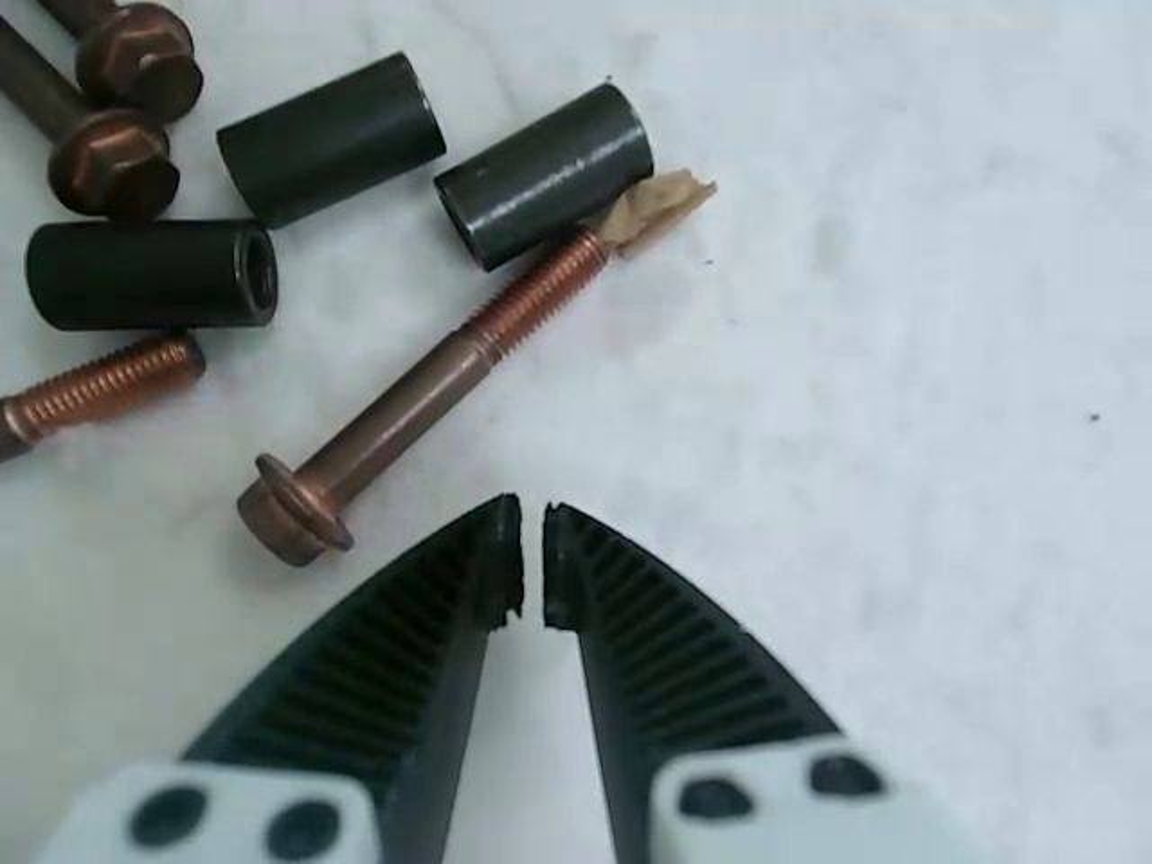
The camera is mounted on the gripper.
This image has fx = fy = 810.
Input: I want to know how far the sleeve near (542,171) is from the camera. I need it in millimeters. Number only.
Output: 136
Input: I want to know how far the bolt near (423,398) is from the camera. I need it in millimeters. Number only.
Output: 137
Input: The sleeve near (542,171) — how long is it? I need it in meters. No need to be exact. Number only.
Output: 0.04
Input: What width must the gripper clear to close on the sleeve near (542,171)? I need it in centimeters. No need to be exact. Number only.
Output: 2
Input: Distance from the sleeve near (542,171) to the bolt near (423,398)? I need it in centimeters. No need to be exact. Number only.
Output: 4
